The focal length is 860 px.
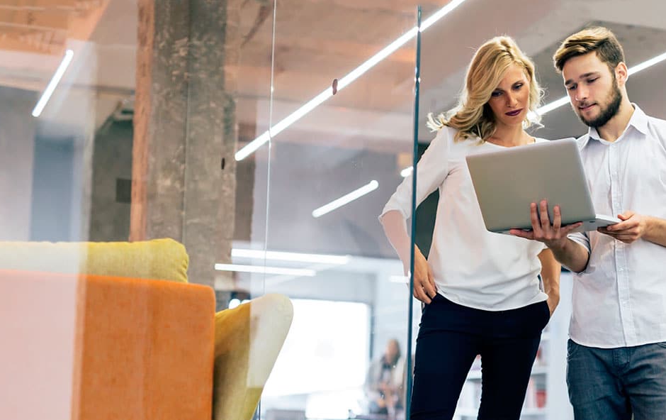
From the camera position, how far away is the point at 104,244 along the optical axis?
173 centimetres

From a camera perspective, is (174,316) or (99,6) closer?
(174,316)

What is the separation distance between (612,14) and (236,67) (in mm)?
2730

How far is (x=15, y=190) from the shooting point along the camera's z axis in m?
2.25

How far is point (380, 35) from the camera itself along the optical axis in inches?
95.7

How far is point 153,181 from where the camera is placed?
3.26m

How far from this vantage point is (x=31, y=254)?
63.6 inches

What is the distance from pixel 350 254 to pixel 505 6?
123 inches

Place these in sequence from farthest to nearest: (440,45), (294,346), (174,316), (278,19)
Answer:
1. (440,45)
2. (278,19)
3. (294,346)
4. (174,316)

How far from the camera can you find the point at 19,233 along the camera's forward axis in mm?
2108

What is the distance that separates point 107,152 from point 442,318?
1303 mm

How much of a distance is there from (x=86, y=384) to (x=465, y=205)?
3.35 feet

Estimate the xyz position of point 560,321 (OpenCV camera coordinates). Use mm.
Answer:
(1476, 721, 5574)

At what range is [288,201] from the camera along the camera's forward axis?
2.54 m

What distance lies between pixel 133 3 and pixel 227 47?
438mm

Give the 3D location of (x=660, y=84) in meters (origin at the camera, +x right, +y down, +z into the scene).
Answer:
(2.11, -0.81, 5.52)

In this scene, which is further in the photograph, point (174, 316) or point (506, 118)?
point (506, 118)

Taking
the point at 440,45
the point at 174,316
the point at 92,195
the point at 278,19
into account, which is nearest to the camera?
the point at 174,316

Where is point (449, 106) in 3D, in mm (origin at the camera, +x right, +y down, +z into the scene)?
(823, -733, 6047)

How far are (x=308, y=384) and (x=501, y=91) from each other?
86cm

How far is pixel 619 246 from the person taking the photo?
1.96 m

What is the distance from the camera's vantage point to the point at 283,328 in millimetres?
1661

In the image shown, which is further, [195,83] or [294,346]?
[195,83]
